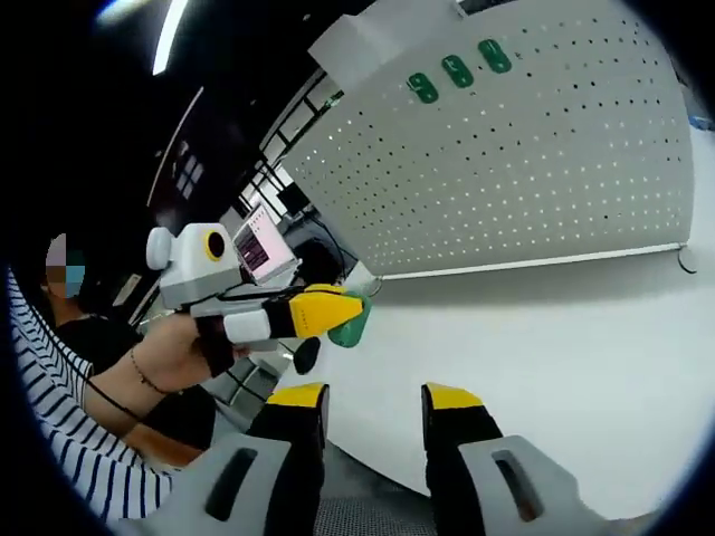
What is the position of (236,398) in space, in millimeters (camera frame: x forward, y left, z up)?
(1357, 995, -908)

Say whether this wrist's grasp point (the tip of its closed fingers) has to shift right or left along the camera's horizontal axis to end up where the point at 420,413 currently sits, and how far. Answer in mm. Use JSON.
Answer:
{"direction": "right", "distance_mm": 56}

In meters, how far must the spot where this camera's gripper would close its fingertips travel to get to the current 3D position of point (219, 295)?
0.15

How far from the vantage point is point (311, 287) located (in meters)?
0.18

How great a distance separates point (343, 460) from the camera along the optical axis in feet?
0.93

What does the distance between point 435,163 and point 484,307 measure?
23.3cm

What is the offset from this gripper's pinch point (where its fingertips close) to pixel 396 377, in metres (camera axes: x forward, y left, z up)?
(0.225, -0.028, -0.110)

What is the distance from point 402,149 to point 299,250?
2.72 m

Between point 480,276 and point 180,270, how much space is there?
434 millimetres

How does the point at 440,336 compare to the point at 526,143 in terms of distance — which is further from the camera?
the point at 440,336

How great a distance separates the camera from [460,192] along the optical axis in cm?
31.6

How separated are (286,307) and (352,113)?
30.1cm

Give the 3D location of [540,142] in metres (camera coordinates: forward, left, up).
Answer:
(0.196, -0.202, 0.159)

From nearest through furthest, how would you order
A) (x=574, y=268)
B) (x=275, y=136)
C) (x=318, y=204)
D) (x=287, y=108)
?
1. (x=574, y=268)
2. (x=318, y=204)
3. (x=287, y=108)
4. (x=275, y=136)

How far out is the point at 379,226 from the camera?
0.46 m

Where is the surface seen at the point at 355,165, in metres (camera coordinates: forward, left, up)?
(0.372, 0.027, 0.185)

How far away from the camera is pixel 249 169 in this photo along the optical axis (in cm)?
53.7

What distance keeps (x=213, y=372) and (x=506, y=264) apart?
0.45 m

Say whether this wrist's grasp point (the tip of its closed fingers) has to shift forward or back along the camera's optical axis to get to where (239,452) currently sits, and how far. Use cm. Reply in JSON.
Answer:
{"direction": "back", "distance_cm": 8.3}

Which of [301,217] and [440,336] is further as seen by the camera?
[301,217]

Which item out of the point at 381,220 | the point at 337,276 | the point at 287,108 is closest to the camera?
the point at 381,220

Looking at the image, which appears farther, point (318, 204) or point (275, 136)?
point (275, 136)

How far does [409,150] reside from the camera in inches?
11.98

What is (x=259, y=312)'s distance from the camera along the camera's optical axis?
0.14 m

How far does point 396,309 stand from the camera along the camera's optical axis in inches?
18.97

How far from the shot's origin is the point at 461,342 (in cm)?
32.8

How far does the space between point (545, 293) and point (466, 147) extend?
238 millimetres
